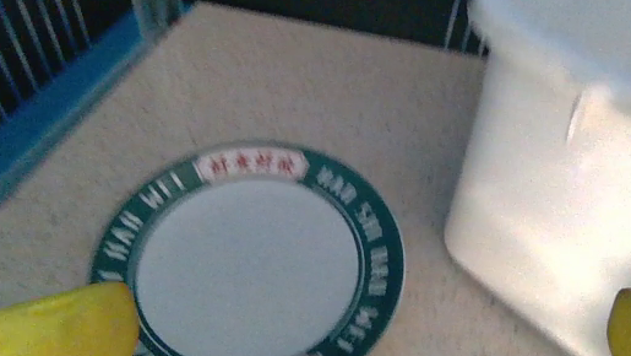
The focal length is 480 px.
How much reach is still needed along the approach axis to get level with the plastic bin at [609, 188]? 10 cm from the fingertips.
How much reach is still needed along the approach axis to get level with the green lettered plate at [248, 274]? 15 cm from the fingertips.
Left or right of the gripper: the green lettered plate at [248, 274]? Easy: left.
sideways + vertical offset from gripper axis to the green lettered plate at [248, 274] Move 7 cm to the left and 13 cm down.
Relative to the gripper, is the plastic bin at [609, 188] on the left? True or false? False
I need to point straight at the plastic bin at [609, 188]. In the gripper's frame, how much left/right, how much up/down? To line the gripper up with the plastic bin at [609, 188] in its own frame, it should move 10 cm to the right and 3 cm down.
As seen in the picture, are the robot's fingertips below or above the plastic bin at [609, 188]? The robot's fingertips appear below the plastic bin at [609, 188] in the picture.
